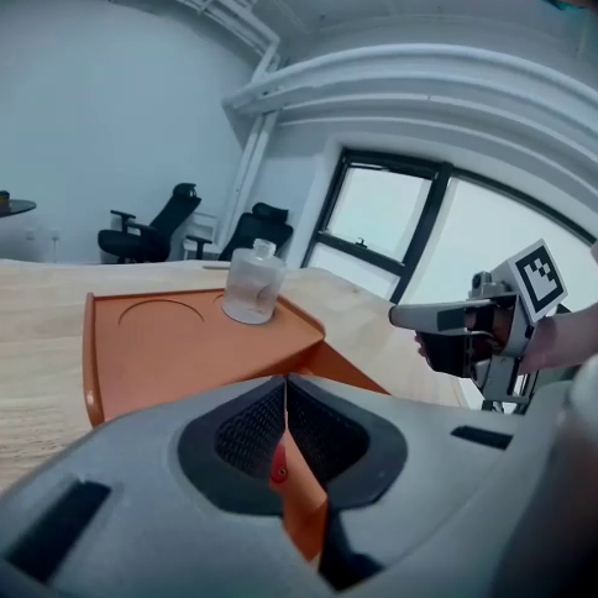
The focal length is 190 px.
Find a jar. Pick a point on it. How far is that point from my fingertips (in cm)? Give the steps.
Where the fingertips would meet: at (290, 369), depth ≈ 11.0 cm
Jar: at (252, 284), depth ≈ 19.1 cm
Ahead = object depth − fingertip depth = 19.1 − 11.0 = 8.1 cm
Right of the fingertips ≈ -3.4 cm
Down from the fingertips ≈ -5.2 cm
Total distance = √(ahead² + right² + down²) = √(8.1² + (-3.4)² + (-5.2)²) = 10.2 cm
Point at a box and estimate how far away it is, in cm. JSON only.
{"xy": [174, 350], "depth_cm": 13.6}
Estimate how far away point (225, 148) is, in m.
1.736
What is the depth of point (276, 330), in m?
0.215
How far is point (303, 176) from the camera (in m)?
1.508
